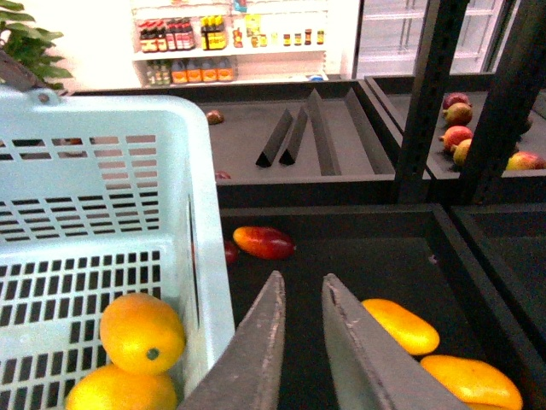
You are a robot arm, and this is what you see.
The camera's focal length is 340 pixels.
the red mango seen at x=265, y=241 width, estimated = 0.064 m
the red mango seen at x=265, y=241 actual length = 0.121 m
the red mango seen at x=265, y=241 camera range = 0.664 m
